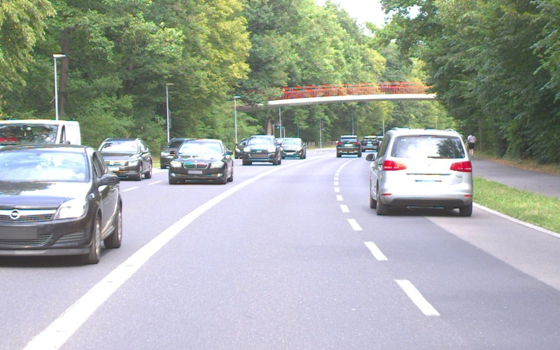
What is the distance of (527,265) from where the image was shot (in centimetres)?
1836

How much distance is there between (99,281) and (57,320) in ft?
11.3

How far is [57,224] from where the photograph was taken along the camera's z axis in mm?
18058

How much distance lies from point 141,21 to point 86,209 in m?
56.4

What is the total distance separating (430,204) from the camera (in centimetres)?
2848

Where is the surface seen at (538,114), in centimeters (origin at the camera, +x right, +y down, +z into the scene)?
(1071, -248, 6360)

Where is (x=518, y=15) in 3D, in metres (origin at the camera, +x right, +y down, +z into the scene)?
(8.81, -5.87, 56.66)

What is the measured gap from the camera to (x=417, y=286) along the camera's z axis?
15.8 metres

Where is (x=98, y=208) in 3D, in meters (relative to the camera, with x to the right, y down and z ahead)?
(-2.21, 0.41, 18.66)

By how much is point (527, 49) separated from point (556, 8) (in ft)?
30.8

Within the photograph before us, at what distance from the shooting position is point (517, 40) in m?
56.0

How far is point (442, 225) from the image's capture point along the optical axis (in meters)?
26.9

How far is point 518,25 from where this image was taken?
56.2m

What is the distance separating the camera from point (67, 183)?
63.1ft

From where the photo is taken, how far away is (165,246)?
70.4 feet

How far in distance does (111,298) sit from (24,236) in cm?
392

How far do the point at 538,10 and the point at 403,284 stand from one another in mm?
42145

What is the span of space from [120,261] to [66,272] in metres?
1.59
